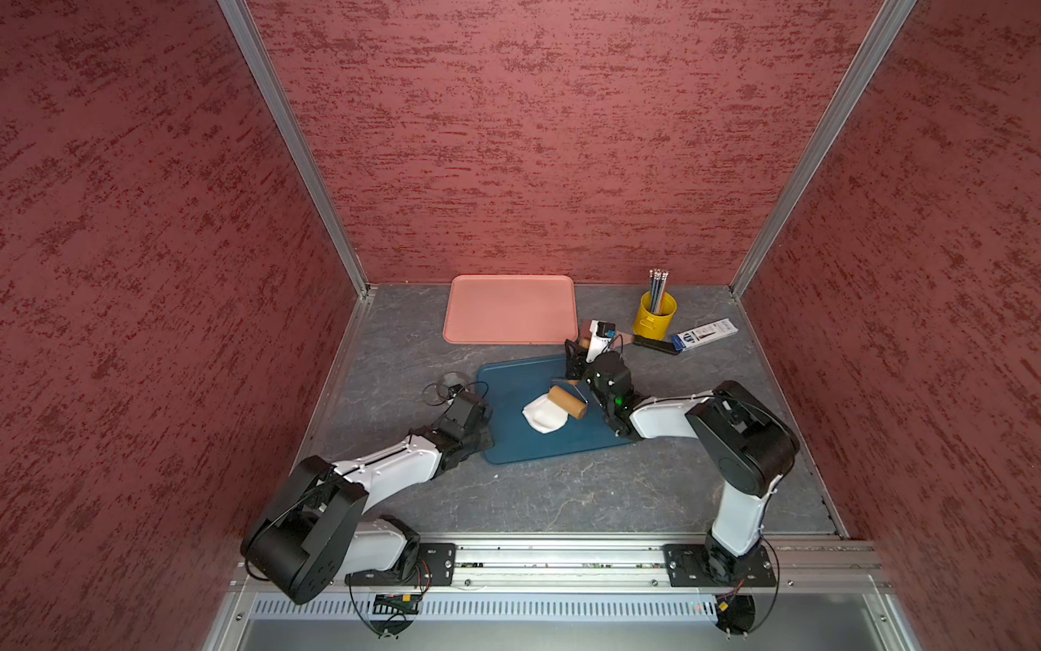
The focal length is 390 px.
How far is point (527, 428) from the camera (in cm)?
93.1
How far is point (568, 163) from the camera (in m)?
0.952
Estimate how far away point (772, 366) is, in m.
1.104
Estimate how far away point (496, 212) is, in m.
1.063
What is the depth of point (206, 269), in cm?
67.1
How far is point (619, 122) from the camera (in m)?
0.877
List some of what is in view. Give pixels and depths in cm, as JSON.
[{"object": "yellow cup", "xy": [649, 325], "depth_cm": 104.2}, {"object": "pink tray", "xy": [480, 308], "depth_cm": 117.9}, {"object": "aluminium front rail", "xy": [816, 566], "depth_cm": 76.8}, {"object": "metal dough scraper", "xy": [669, 346], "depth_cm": 107.9}, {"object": "white blue pencil box", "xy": [691, 338], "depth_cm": 109.6}]
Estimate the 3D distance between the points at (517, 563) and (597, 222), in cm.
84.2
